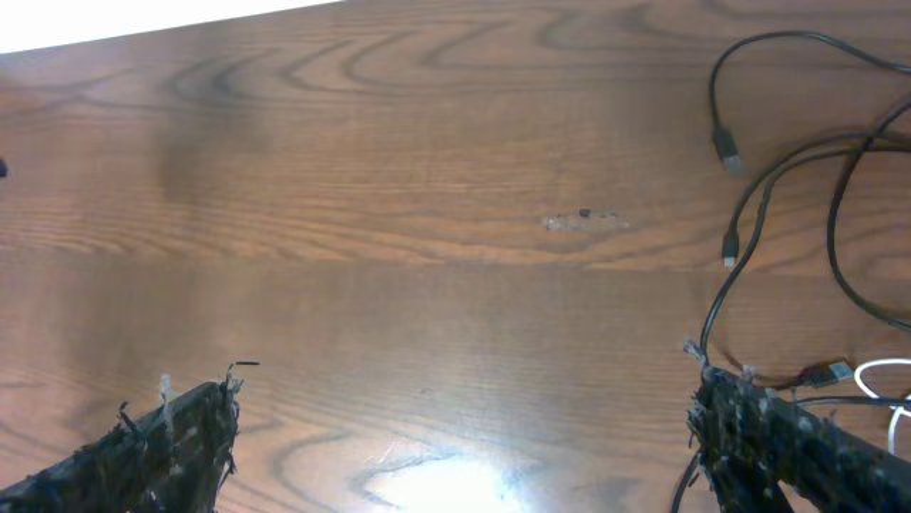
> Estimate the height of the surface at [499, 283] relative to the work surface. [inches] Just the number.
0.0
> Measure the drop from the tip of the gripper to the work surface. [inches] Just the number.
14.0
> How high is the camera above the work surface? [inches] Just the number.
17.7
